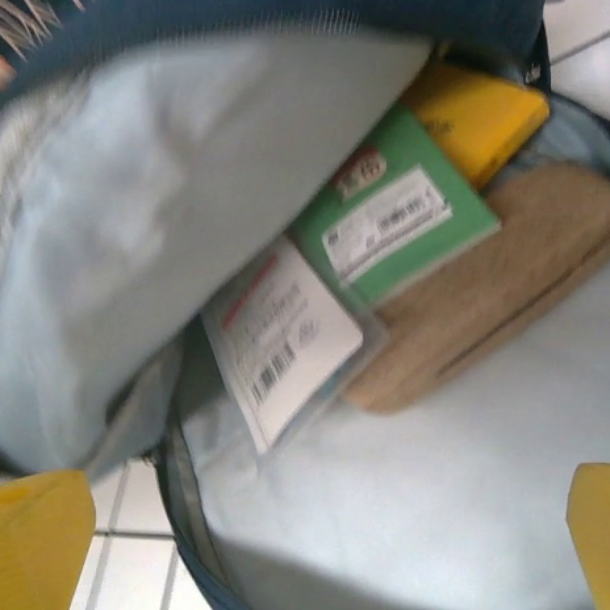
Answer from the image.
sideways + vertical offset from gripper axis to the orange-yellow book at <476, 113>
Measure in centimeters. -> 8.3 centimeters right, 3.9 centimeters up
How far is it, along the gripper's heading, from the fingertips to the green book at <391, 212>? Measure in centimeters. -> 18.2 centimeters
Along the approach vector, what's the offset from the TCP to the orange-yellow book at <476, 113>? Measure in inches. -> 8.9 inches
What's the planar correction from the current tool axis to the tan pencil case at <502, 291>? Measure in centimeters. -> 7.8 centimeters right, 2.4 centimeters down
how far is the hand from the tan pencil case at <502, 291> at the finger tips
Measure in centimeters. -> 16.1 centimeters
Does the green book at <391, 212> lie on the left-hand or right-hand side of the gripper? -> Right
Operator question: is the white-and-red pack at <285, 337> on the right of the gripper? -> Nope
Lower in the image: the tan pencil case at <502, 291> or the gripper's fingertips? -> The gripper's fingertips
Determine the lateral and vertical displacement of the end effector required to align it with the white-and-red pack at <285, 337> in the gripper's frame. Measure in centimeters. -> 1.8 centimeters left, 5.7 centimeters down
